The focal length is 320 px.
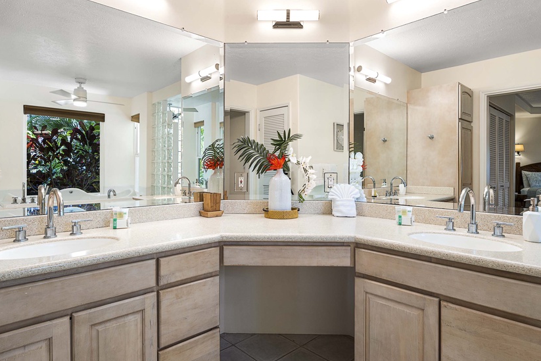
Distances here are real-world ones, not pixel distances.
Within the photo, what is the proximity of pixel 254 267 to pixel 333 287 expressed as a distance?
577 mm

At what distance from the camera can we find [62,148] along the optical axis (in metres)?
1.63

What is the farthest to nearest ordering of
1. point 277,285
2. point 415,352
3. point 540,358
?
1. point 277,285
2. point 415,352
3. point 540,358

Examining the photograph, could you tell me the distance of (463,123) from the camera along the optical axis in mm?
1731

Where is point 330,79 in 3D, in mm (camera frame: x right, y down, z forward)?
(431, -715, 2253)

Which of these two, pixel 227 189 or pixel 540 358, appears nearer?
pixel 540 358

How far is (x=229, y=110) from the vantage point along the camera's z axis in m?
2.28

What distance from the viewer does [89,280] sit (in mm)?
1202

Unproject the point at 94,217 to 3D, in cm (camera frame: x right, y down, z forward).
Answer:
(-93, 20, 171)

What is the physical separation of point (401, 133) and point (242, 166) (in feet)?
3.56

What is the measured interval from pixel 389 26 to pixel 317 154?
95 centimetres

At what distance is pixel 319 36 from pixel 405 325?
1867 millimetres

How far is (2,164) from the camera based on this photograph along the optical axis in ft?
4.83

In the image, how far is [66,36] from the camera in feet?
5.38

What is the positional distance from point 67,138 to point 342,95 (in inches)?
67.0

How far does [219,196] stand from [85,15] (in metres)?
1.25

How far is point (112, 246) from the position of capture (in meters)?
1.34

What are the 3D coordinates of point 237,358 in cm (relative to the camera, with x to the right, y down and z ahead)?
(-20, 110, 200)

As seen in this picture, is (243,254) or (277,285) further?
(277,285)

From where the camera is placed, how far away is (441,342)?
1.28 metres

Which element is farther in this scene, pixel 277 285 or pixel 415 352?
pixel 277 285

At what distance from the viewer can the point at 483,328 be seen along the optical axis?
1.15 m

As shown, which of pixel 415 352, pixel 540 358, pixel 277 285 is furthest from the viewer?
pixel 277 285
